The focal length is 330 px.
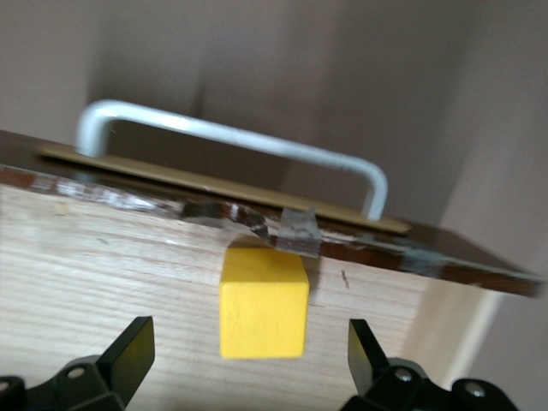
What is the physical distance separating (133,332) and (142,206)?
53mm

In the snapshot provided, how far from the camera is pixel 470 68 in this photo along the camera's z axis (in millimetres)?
295

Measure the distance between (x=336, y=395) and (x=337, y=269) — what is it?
0.379 ft

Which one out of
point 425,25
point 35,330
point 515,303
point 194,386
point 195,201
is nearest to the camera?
point 195,201

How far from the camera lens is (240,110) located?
0.981 ft

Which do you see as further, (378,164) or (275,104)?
(378,164)

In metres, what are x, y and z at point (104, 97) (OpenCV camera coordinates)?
(-0.152, -0.097, 0.290)

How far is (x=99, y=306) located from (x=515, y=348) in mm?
471

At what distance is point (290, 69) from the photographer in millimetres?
289

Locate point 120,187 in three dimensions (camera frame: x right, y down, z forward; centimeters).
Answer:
(-6.9, -0.8, 14.6)

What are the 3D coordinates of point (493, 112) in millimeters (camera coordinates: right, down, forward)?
(205, -89, 310)

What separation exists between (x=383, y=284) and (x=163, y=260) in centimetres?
15.5

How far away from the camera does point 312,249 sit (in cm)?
15.3

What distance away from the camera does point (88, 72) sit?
28.3cm

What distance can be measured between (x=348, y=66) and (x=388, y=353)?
0.24m

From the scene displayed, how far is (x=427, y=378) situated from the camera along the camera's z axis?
4.13 inches

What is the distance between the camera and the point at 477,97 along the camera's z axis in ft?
1.00

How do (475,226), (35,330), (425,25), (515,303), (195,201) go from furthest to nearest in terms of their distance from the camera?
(515,303) > (475,226) > (425,25) > (35,330) > (195,201)

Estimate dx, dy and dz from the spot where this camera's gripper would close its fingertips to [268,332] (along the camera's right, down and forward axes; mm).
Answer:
(6, 11, 23)

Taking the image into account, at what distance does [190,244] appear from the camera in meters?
0.22

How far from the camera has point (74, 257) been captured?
217 millimetres

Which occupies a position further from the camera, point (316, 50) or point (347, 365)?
point (316, 50)

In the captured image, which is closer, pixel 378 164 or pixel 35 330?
pixel 35 330

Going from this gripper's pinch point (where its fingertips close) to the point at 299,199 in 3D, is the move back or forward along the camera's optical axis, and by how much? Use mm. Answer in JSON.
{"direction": "forward", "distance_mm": 26}

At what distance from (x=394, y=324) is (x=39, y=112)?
0.35 meters

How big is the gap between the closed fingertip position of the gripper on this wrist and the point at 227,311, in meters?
0.02

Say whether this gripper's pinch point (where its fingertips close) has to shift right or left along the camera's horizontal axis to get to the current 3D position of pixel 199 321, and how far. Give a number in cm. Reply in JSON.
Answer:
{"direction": "left", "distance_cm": 4.4}
